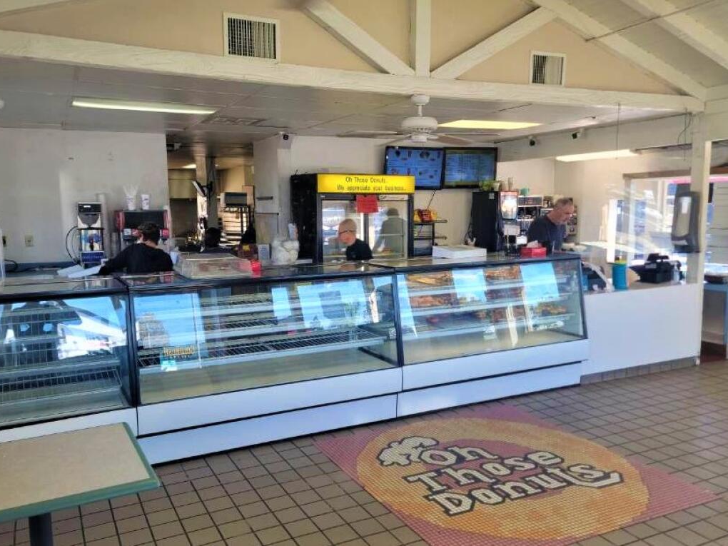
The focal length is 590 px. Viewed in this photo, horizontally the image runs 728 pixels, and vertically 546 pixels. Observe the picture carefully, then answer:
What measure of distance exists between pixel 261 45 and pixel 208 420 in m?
2.74

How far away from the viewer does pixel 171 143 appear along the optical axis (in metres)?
8.91

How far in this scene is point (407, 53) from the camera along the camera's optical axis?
4841 millimetres

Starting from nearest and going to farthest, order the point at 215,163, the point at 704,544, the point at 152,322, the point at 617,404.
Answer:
the point at 704,544
the point at 152,322
the point at 617,404
the point at 215,163

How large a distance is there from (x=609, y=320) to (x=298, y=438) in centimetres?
347

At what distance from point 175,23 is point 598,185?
776 cm

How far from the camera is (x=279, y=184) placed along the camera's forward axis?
8302 mm

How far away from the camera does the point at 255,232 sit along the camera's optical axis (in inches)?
379

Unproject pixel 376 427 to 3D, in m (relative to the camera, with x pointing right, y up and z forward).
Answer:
(0.10, -1.25, 4.73)

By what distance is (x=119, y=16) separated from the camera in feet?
12.7

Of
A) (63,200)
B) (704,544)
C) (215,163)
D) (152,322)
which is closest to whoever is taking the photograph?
(704,544)

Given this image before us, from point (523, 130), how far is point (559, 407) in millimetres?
4206

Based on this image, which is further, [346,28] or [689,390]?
[689,390]

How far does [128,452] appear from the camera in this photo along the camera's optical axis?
86.7 inches

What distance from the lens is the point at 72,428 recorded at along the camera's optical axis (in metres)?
3.70

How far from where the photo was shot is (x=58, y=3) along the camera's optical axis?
3.59 metres

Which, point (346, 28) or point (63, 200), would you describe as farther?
point (63, 200)

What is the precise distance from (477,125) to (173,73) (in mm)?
4282

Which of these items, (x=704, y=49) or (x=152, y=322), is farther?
(x=704, y=49)

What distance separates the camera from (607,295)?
6002 millimetres

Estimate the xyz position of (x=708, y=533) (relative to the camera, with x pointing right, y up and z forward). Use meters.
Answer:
(1.90, -1.43, 3.23)

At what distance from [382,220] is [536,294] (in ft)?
11.1

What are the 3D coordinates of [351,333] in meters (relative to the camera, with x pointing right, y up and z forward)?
(-0.10, -0.51, 4.89)
